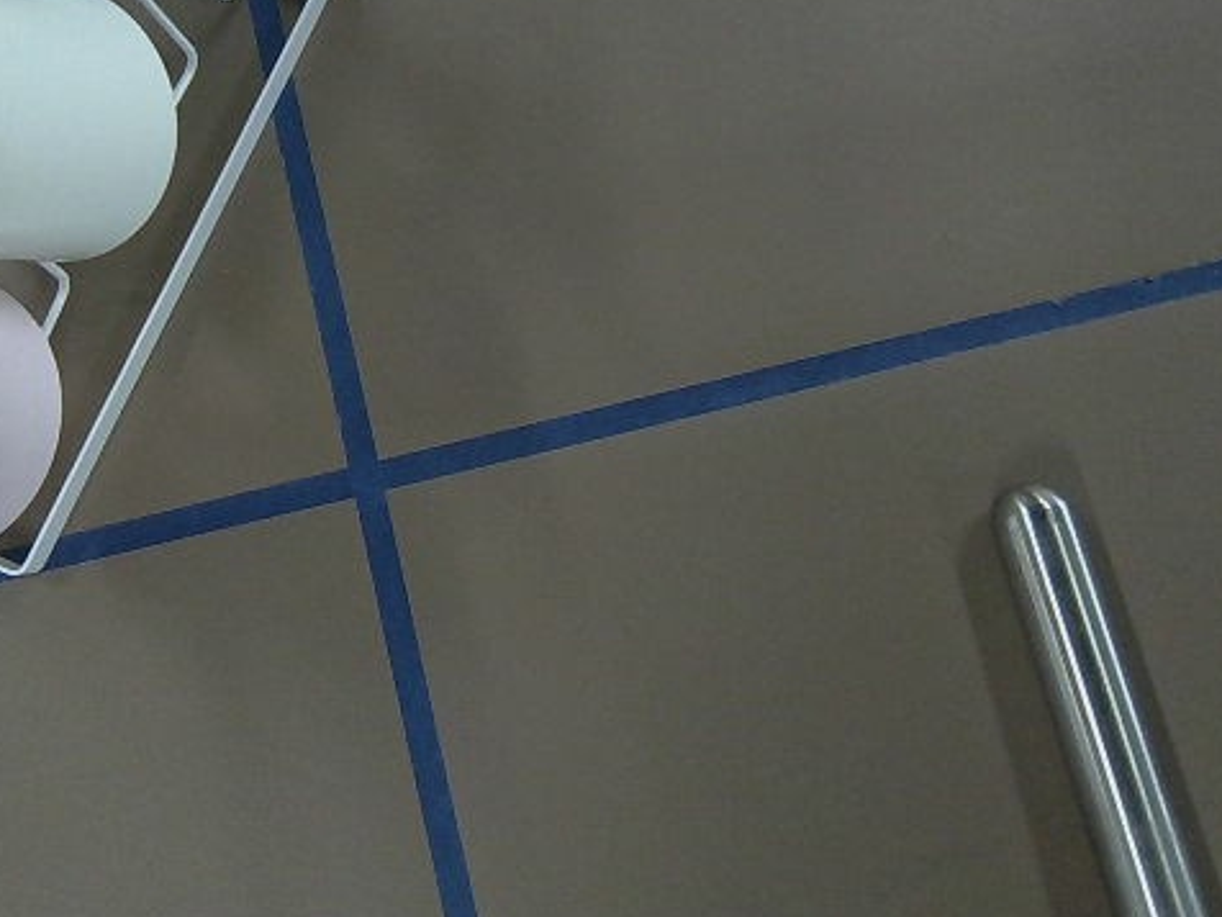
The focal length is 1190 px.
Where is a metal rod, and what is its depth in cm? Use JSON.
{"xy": [1100, 707], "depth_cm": 35.2}
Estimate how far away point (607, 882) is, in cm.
36.4
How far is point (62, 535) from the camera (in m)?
0.388
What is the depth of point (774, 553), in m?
0.380
